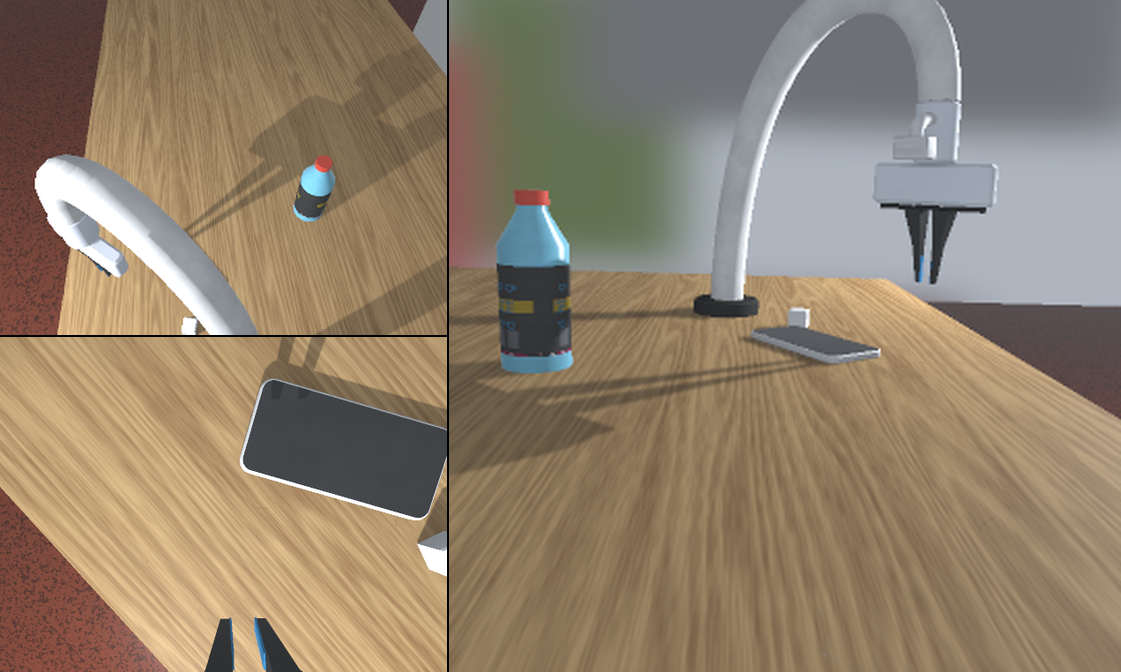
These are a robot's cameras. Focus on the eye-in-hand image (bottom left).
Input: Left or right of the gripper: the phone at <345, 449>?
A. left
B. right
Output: B
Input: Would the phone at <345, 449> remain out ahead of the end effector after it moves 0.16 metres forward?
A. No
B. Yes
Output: A
